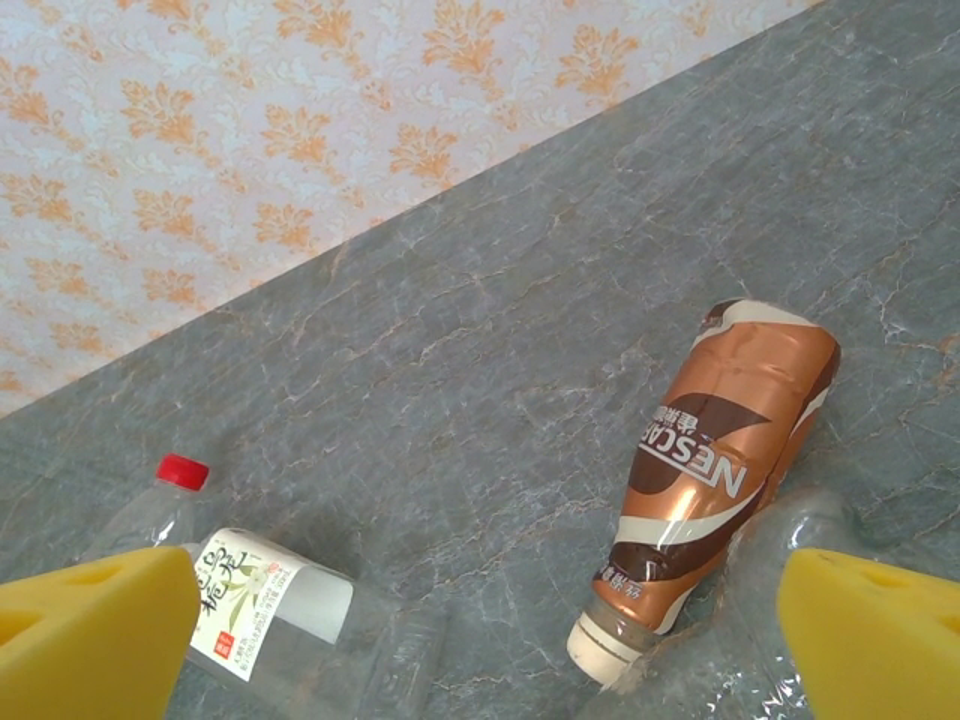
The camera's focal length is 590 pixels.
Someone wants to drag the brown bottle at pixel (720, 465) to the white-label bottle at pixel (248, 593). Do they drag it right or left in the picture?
Left
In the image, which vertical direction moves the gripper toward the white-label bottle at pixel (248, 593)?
Down
